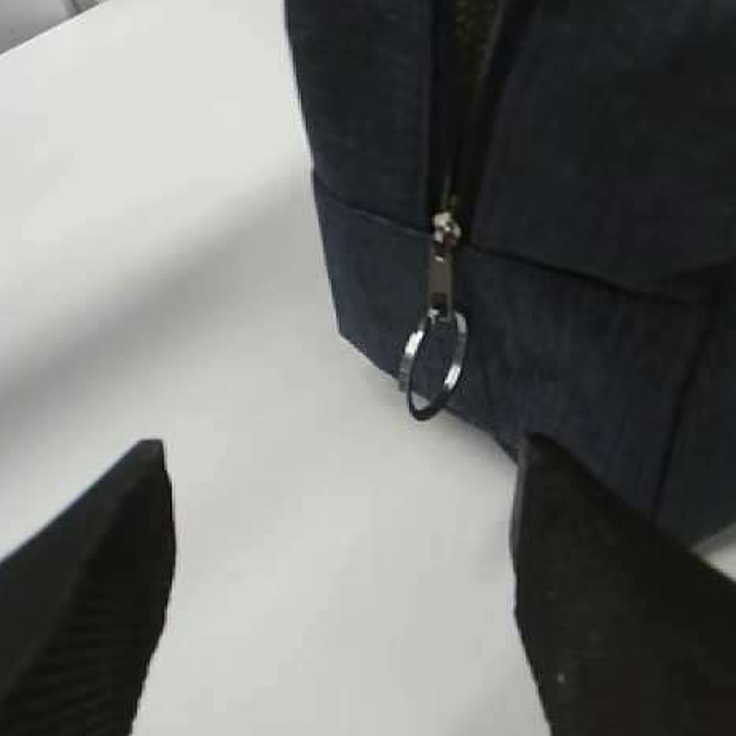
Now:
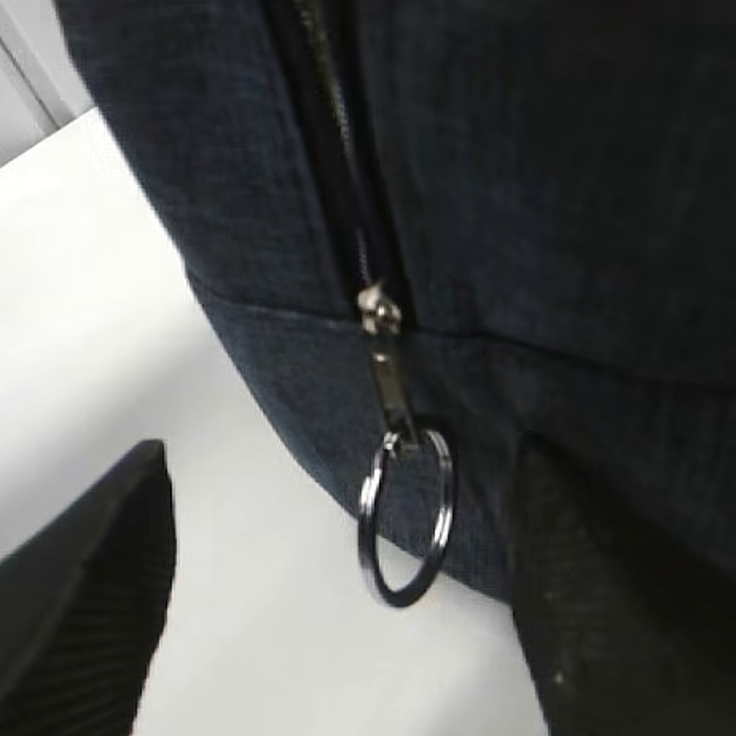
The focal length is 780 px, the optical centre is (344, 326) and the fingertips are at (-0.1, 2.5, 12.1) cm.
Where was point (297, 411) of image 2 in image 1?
[366, 286]
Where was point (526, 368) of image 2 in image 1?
[534, 280]
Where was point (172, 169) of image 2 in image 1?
[334, 111]
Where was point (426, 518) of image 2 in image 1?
[440, 374]
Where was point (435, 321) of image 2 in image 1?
[483, 241]
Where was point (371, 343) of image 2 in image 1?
[435, 248]
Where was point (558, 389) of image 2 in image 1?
[552, 294]
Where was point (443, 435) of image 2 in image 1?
[465, 318]
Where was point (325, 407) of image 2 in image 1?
[389, 286]
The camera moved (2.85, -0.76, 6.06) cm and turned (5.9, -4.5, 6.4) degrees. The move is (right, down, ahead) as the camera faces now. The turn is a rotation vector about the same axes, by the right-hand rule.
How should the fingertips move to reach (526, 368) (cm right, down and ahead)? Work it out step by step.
Match in image 1: (534, 280)
Lens distortion: small
With the camera's turn undone = (534, 280) rotated by (-5.9, 4.5, -6.4) degrees = (598, 335)
Parallax in x = 598 - 526 = 72 px
Pixels from centre = 598 - 344 = 254 px
Depth = (focal length * move right - pixels from centre * move ahead) / parallax = (780 * 2.85 - 254 * 6.06) / 72 = (2223 - 1539.24) / 72 = 683.76 / 72 = 9.5 cm
Right of the camera = (x - centre x) * depth / focal length = (526 - 344) * 9.5 / 780 = 2.2 cm
Down from the camera = (y - centre y) * depth / focal length = (368 - 326) * 9.5 / 780 = 0.5 cm
From the fingertips = (right, down, depth) - fingertips = (2.2, 0.5, 9.5) - (-0.1, 2.5, 12.1) = (2.3, -2.0, -2.6) cm
If I closed now, would that point be between the fingertips? no
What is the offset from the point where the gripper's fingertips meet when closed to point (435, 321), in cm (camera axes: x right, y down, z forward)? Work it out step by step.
Match in image 1: (483, 241)
Lens distortion: small
With the camera's turn undone = (483, 241) rotated by (-5.9, 4.5, -6.4) degrees = (540, 302)
Parallax in x = 540 - 435 = 105 px
Pixels from centre = 540 - 344 = 196 px
Depth = (focal length * move right - pixels from centre * move ahead) / parallax = (780 * 2.85 - 196 * 6.06) / 105 = (2223 - 1187.76) / 105 = 1035.24 / 105 = 9.9 cm
Right of the camera = (x - centre x) * depth / focal length = (435 - 344) * 9.9 / 780 = 1.2 cm
Down from the camera = (y - centre y) * depth / focal length = (321 - 326) * 9.9 / 780 = -0.1 cm
From the fingertips = (right, down, depth) - fingertips = (1.2, -0.1, 9.9) - (-0.1, 2.5, 12.1) = (1.3, -2.6, -2.2) cm
If I closed now, would that point be between the fingertips? no
